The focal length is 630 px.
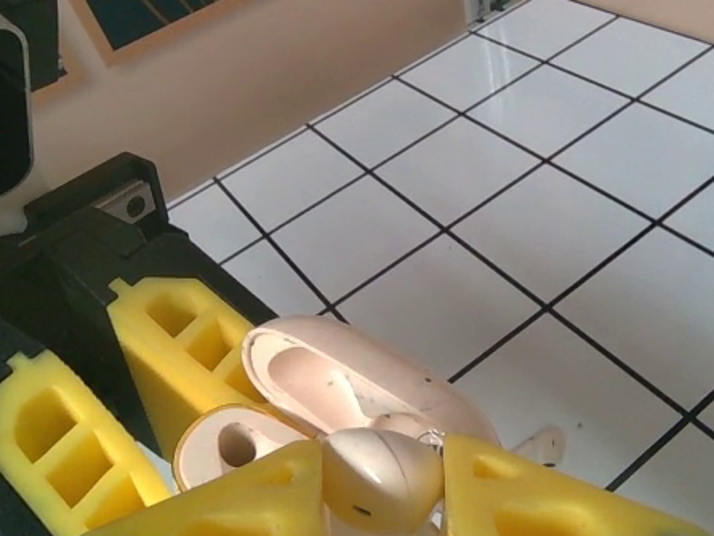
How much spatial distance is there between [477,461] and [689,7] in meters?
0.577

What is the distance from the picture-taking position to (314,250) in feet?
1.554

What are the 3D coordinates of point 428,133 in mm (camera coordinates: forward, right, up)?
(538, 61, 115)

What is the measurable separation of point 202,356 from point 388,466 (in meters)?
0.063

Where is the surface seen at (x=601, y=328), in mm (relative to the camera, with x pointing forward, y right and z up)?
(369, 143, -36)

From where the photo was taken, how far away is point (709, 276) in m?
0.375

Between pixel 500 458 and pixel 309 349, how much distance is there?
0.137 feet

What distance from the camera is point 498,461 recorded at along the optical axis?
8.1cm

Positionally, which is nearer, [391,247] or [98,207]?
[98,207]

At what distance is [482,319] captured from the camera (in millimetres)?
395

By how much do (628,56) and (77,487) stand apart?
56.3 cm

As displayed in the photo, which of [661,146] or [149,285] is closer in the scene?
[149,285]

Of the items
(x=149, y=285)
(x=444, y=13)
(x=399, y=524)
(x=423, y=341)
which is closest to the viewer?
(x=399, y=524)

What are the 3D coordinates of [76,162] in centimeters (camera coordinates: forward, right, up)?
(57.0, -25.4, 9.6)

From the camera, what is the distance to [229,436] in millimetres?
117

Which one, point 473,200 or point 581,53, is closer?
point 473,200

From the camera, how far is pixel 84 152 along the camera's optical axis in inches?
22.42

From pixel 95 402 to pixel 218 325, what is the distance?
2.9 cm

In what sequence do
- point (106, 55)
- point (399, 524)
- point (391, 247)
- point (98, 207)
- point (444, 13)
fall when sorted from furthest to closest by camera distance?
point (444, 13) → point (106, 55) → point (391, 247) → point (98, 207) → point (399, 524)

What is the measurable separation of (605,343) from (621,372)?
20 millimetres

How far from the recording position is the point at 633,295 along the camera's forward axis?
14.92 inches

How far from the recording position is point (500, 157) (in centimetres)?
49.4

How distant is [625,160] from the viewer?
45.7cm
